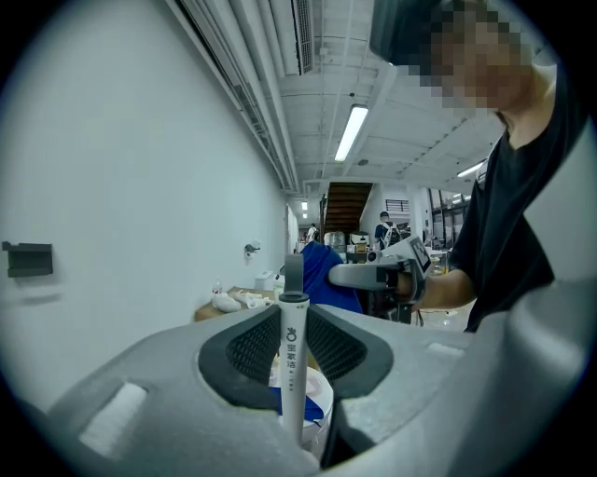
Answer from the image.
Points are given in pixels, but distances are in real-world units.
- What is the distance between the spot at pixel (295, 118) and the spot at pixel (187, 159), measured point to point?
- Approximately 174 cm
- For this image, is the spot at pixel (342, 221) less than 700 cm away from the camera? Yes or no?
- Yes
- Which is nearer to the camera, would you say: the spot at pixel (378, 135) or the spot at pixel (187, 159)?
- The spot at pixel (187, 159)
